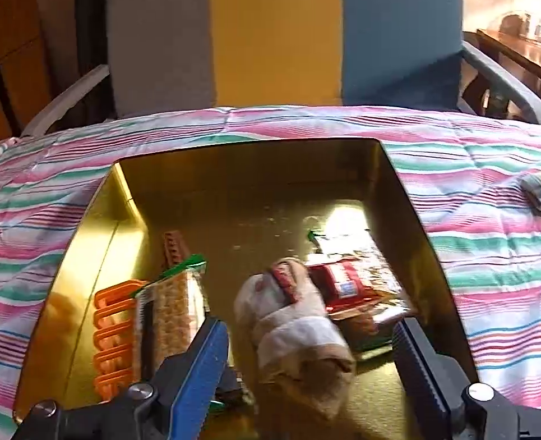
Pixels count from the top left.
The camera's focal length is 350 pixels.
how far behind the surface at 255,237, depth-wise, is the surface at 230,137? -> 10.8 cm.
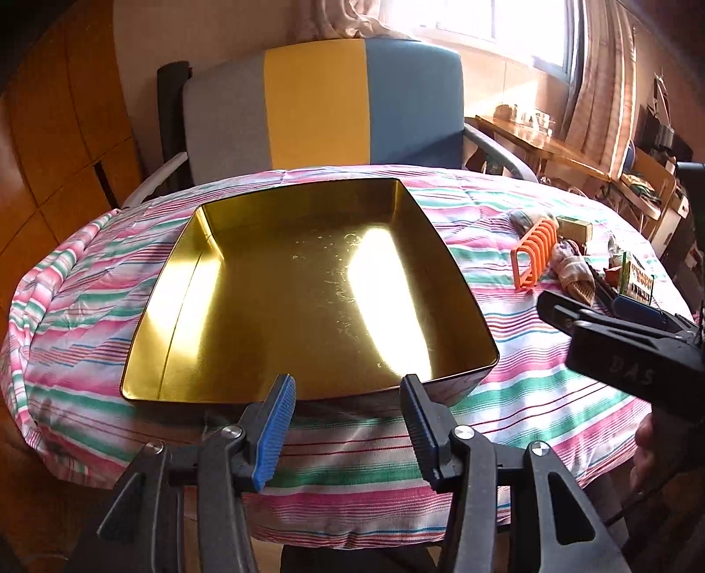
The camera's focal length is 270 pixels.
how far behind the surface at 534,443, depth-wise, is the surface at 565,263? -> 19.1 cm.
